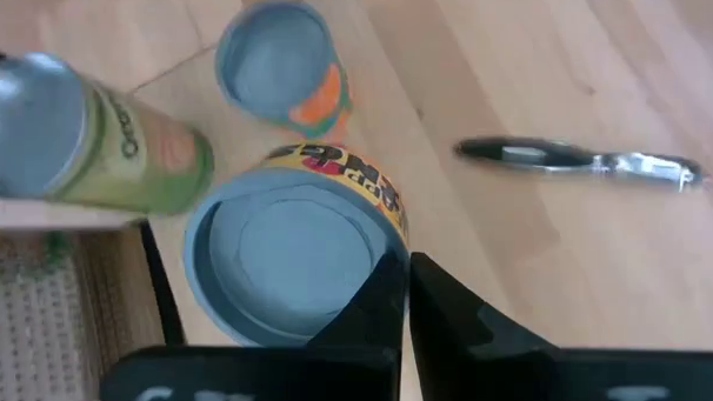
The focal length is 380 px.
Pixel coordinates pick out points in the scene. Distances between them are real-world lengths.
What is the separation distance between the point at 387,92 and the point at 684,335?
0.793ft

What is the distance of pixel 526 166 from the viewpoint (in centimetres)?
25.2

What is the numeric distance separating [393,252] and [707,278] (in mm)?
251

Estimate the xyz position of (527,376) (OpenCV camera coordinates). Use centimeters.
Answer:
(1.8, 1.9, 4.0)

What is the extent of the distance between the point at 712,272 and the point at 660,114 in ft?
0.351

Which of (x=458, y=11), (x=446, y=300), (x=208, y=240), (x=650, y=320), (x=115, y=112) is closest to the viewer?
(x=446, y=300)

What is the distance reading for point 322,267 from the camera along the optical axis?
117 millimetres

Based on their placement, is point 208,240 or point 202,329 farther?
point 202,329

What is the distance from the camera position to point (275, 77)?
0.204 metres

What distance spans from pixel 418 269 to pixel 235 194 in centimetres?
5.1

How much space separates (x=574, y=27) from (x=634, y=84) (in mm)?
58

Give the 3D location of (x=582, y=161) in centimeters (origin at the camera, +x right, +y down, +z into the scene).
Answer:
(14.9, -2.5, 24.5)

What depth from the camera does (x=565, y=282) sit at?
24.9cm

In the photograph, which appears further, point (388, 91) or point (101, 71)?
point (101, 71)

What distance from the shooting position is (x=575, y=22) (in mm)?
270

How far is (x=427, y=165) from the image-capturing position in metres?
0.233

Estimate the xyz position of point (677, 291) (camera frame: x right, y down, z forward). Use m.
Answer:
(0.205, 0.058, 0.235)

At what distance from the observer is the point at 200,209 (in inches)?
4.14

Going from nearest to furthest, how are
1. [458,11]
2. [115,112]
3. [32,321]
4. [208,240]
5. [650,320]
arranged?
[208,240] → [115,112] → [32,321] → [650,320] → [458,11]

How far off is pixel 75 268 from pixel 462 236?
246mm

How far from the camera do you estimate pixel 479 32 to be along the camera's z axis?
0.929ft

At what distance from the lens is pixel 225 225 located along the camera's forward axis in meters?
0.115

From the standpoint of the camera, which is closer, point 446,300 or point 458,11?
point 446,300
